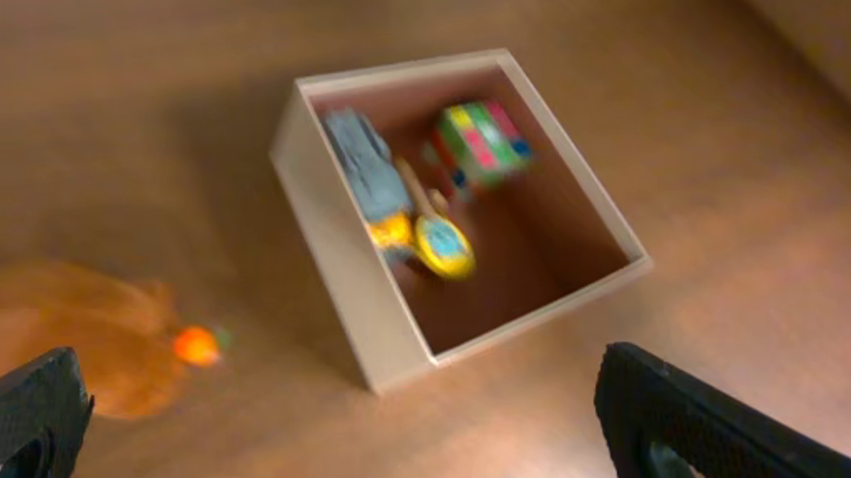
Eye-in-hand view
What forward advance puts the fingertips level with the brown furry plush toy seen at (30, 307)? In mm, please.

121 millimetres

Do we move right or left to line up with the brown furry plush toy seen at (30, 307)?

Left

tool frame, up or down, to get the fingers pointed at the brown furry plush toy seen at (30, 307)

Down

